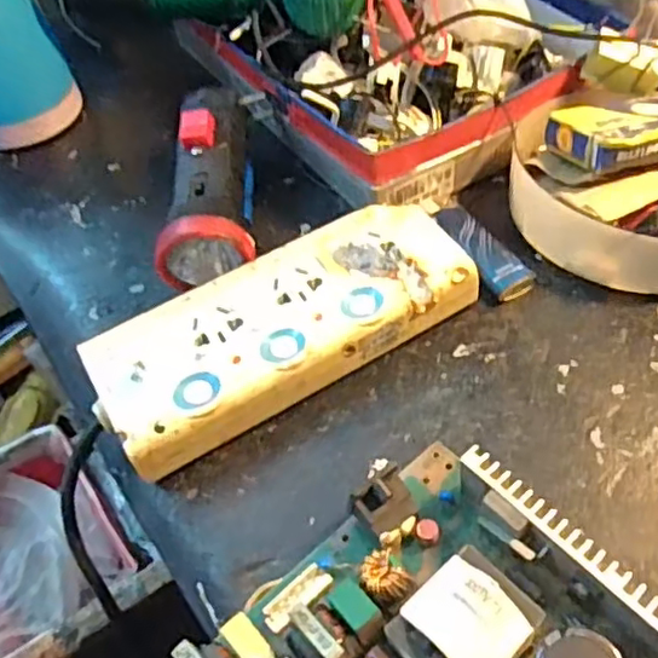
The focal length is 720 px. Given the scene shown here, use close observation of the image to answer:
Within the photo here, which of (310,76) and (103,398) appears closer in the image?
(103,398)

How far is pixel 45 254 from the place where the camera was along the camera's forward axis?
42.8cm

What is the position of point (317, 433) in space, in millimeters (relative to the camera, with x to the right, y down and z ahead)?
(-4, 47, 325)

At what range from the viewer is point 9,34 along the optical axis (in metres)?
0.463

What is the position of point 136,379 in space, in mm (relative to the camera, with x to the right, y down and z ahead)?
(-81, 22, 320)

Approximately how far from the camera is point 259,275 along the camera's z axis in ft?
1.148

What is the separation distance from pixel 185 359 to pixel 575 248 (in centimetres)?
19.1

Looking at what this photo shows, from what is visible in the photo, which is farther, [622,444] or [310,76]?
[310,76]

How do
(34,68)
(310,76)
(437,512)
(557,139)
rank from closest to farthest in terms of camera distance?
(437,512)
(557,139)
(310,76)
(34,68)

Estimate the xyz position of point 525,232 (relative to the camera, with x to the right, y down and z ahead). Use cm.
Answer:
(10.4, -5.1, 37.1)

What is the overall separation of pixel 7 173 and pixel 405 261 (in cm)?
27.5

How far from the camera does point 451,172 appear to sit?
0.397 m

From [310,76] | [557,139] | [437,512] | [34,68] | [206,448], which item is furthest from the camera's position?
[34,68]

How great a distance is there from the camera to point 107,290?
15.94 inches

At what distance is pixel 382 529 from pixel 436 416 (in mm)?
66

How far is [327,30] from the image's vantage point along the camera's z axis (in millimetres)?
416

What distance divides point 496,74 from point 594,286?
14.4cm

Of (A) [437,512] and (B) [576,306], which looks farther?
(B) [576,306]

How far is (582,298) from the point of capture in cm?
35.2

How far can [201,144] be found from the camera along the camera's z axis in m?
0.398

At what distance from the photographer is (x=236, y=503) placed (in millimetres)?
311

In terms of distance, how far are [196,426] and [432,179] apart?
18.6 cm

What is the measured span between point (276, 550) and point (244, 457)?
4.6 cm
